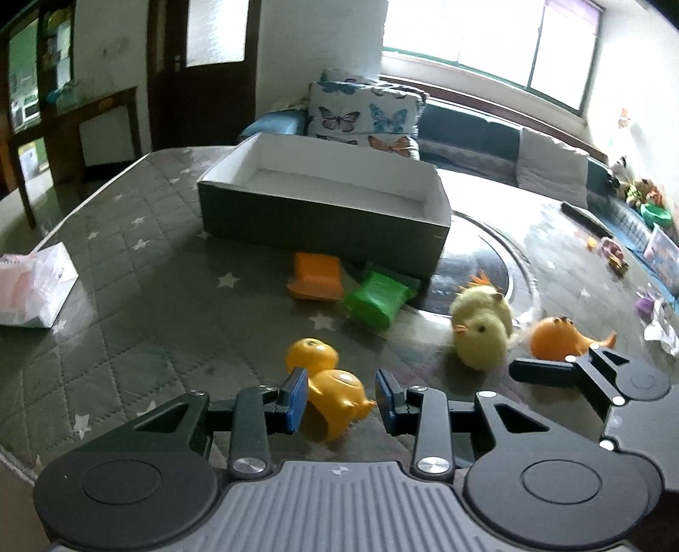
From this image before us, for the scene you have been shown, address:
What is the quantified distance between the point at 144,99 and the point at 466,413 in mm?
2614

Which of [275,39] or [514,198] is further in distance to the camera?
[275,39]

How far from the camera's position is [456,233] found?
0.44 m

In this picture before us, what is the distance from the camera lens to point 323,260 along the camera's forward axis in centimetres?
31.0

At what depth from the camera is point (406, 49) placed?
1.96 metres

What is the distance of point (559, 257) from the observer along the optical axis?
432 millimetres

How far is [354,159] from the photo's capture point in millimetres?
440

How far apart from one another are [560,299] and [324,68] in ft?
6.30

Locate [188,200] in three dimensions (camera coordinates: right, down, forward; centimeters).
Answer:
(-23.3, -15.0, 42.3)

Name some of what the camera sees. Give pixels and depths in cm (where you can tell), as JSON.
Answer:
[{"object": "round glass turntable", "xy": [479, 272]}, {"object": "green packet", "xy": [375, 299], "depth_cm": 26.2}, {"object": "orange packet", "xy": [316, 276], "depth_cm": 28.6}, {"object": "dark open box", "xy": [326, 212], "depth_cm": 30.3}, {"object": "pink-and-white plastic bag", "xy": [29, 289]}]

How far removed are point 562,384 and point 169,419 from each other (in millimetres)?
229

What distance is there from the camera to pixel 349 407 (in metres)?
0.18

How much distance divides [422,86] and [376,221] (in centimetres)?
215.4

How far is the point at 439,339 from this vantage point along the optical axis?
10.99 inches

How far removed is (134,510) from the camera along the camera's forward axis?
0.04 m

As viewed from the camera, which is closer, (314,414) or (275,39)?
(314,414)

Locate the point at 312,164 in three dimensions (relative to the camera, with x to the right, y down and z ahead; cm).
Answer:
(-4.6, -20.8, 45.6)

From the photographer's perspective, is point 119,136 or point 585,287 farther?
point 119,136
